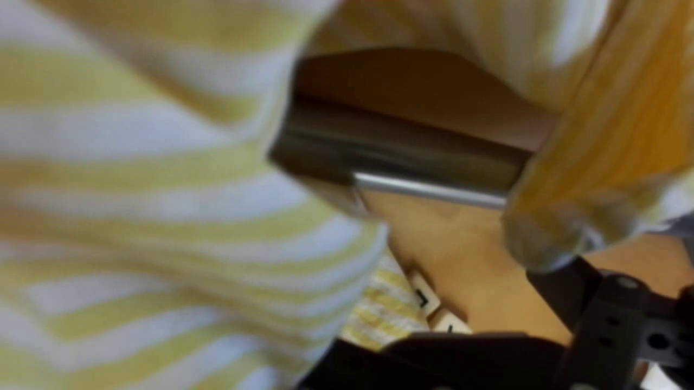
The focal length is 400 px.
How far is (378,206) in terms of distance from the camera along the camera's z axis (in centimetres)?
13.6

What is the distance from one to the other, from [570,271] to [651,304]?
2.4cm

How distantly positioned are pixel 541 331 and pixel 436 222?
8.4 centimetres

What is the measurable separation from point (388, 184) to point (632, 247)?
0.14 metres

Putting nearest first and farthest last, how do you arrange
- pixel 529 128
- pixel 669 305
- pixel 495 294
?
pixel 669 305 → pixel 529 128 → pixel 495 294

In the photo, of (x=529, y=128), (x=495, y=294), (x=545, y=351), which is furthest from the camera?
(x=495, y=294)

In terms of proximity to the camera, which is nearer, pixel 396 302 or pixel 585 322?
pixel 585 322

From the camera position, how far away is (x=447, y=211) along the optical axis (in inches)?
5.72

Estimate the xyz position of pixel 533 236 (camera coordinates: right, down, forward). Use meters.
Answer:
(0.045, 0.010, 0.098)

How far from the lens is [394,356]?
0.263 feet

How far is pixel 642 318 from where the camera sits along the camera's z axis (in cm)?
9.3

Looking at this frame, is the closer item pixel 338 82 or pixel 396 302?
pixel 338 82

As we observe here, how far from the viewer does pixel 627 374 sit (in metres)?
0.07

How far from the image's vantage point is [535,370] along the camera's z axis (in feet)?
0.28

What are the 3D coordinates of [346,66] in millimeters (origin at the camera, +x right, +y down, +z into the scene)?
(-1, -39, 119)

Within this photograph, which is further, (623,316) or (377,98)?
(377,98)

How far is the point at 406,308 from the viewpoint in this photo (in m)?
0.15

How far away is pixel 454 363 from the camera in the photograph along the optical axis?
0.09 metres

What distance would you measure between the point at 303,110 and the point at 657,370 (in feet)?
0.79

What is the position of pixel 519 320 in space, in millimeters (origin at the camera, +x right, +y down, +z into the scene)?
(74, 54, 174)

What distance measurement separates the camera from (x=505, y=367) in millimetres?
86

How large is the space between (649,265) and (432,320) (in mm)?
118

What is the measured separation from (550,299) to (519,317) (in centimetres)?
3.1
